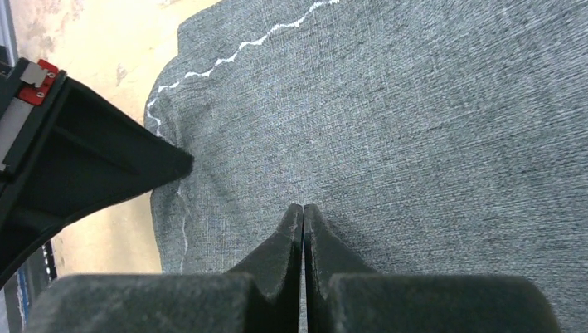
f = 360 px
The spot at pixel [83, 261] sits 314 mm from the camera.
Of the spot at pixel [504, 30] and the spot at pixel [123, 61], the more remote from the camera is the spot at pixel [123, 61].
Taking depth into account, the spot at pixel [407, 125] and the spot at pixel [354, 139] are 24 mm apart.
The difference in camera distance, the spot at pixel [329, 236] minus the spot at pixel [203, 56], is -112 mm.
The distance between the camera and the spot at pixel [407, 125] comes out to 142 mm.
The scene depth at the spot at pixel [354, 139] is 156 mm.
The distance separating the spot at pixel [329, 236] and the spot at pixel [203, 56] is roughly 155 mm.
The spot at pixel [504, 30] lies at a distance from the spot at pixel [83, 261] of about 344 mm.
